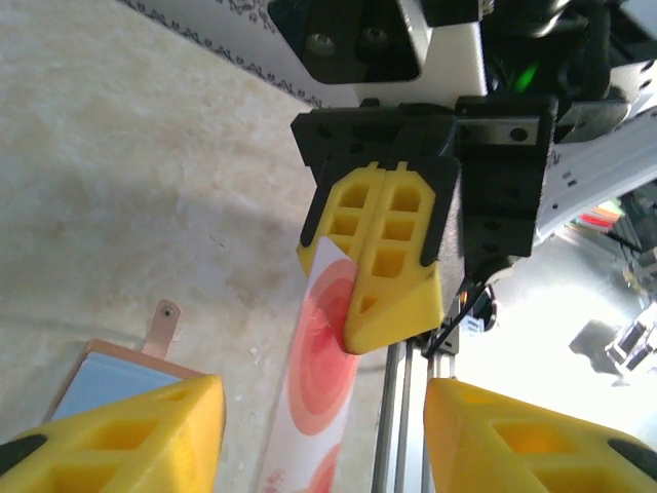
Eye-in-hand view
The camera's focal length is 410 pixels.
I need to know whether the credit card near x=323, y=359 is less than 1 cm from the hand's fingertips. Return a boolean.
False
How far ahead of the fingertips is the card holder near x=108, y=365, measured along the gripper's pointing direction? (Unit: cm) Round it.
About 18 cm.
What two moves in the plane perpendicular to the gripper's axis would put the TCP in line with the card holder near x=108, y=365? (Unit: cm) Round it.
18 cm left, then 15 cm down.
